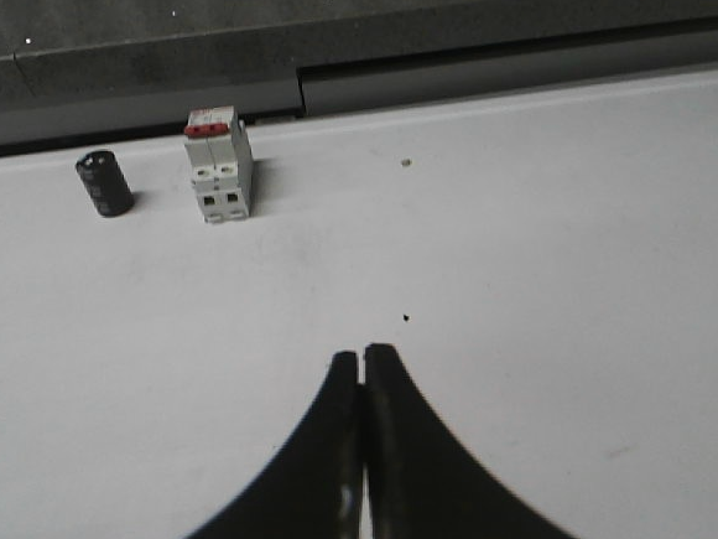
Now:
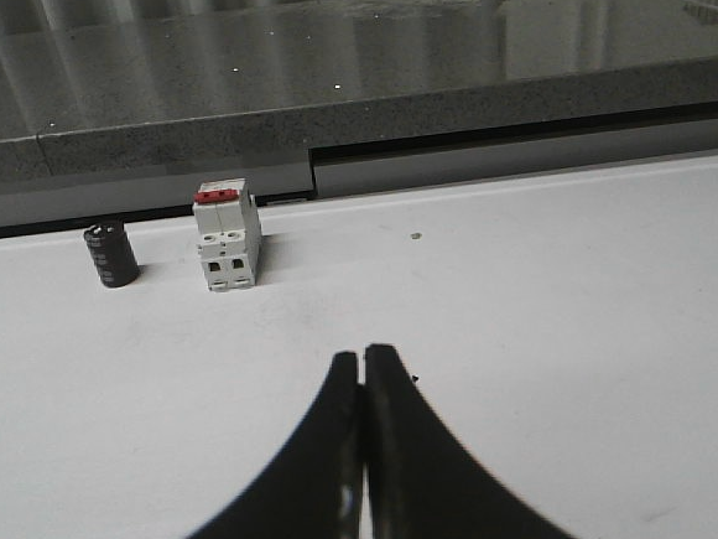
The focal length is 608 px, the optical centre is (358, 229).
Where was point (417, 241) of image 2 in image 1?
[408, 168]
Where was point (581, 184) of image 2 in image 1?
[572, 102]
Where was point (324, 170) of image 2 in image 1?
[313, 87]
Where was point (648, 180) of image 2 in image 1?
[639, 98]
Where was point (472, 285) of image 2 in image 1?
[460, 218]
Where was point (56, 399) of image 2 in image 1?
[69, 336]
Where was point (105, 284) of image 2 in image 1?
[101, 214]
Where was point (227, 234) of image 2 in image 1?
[219, 169]
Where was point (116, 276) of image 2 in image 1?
[112, 207]
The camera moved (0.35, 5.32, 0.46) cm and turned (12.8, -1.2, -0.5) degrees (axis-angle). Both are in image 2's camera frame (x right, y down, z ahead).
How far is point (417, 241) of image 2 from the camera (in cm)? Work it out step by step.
Match in image 1: (408, 168)
Lens distortion: small
With the camera's turn undone = (408, 168) rotated by (-12.8, 1.2, 0.5) degrees = (421, 305)
Parallax in y = 305 - 241 = 64 px
Pixels from centre = 305 - 229 = 76 px
Depth = (focal length * move down - pixels from centre * move ahead) / parallax = (608 * 5.32 - 76 * 0.46) / 64 = (3234.56 - 34.96) / 64 = 3199.6 / 64 = 50.0 cm
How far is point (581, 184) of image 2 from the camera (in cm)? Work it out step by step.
Match in image 1: (572, 102)
Lens distortion: small
With the camera's turn undone = (572, 102) rotated by (-12.8, 1.2, 0.5) degrees = (582, 241)
Parallax in y = 241 - 184 = 57 px
Pixels from centre = 241 - 229 = 12 px
Depth = (focal length * move down - pixels from centre * move ahead) / parallax = (608 * 5.32 - 12 * 0.46) / 57 = (3234.56 - 5.52) / 57 = 3229.04 / 57 = 56.6 cm
